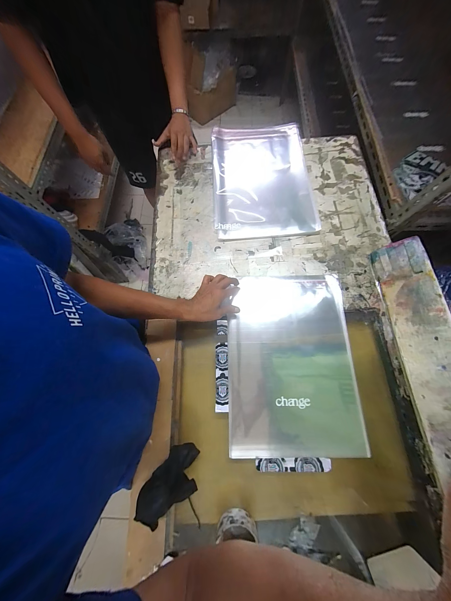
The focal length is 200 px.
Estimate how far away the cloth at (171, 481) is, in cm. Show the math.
Endpoints: (198, 449), (142, 524)
Real span ~ 18.6 cm
Apparent span = sqrt((198 - 142)**2 + (524 - 449)**2) = 94 px
Distance from the camera = focal length * real span / apparent span = 200 * 18.6 / 94 = 39.6 cm
